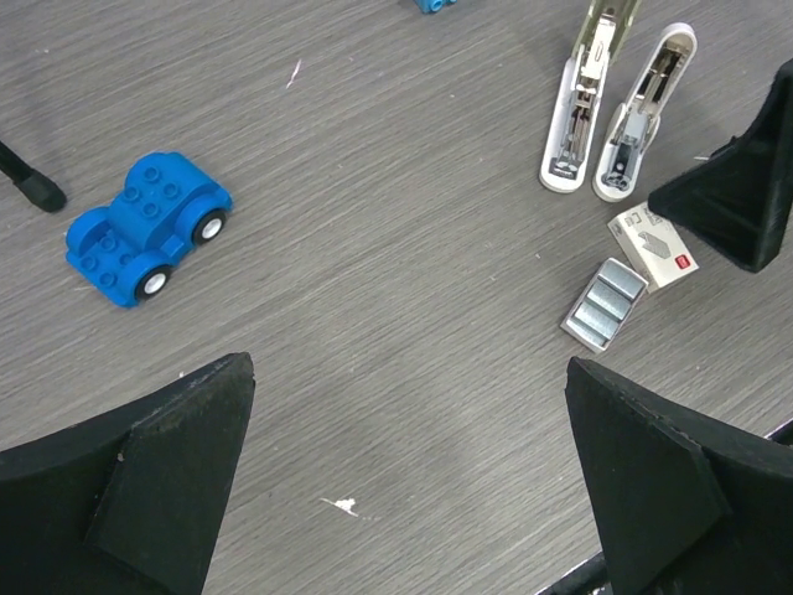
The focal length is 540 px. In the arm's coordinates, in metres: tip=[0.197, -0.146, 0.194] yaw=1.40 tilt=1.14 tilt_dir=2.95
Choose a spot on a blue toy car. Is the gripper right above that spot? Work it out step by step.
Blue toy car: pixel (134, 236)
Spot straight below the gripper: (399, 408)
Offset right in the picture ≈ -0.154 m
Offset up in the picture ≈ 0.095 m
Picture right, in the arm's axes = (cos(yaw), sin(yaw)) = (cos(1.40), sin(1.40)) = (0.170, 0.985)
Picture up, in the arm's axes = (-sin(yaw), cos(yaw)) = (-0.985, 0.170)
Move = offset right · picture right + offset up · picture up = -0.154 · (0.170, 0.985) + 0.095 · (-0.985, 0.170) = (-0.120, -0.136) m
Goal = tip + move = (0.197, -0.146) + (-0.120, -0.136) = (0.077, -0.282) m
Length of the move = √((-0.120)² + (-0.136)²) = 0.181 m
Lined up (within 0.02 m)? 0.181 ≥ 0.02, so no
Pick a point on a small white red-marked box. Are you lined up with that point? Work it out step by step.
Small white red-marked box: pixel (646, 234)
Spot straight below the gripper: (399, 408)
Offset right in the picture ≈ 0.160 m
Offset up in the picture ≈ 0.110 m
Picture right, in the arm's axes = (cos(yaw), sin(yaw)) = (cos(1.40), sin(1.40)) = (0.170, 0.985)
Picture up, in the arm's axes = (-sin(yaw), cos(yaw)) = (-0.985, 0.170)
Move = offset right · picture right + offset up · picture up = 0.160 · (0.170, 0.985) + 0.110 · (-0.985, 0.170) = (-0.081, 0.176) m
Goal = tip + move = (0.197, -0.146) + (-0.081, 0.176) = (0.116, 0.030) m
Length of the move = √((-0.081)² + 0.176²) = 0.194 m
Lined up (within 0.02 m)? 0.194 ≥ 0.02, so no
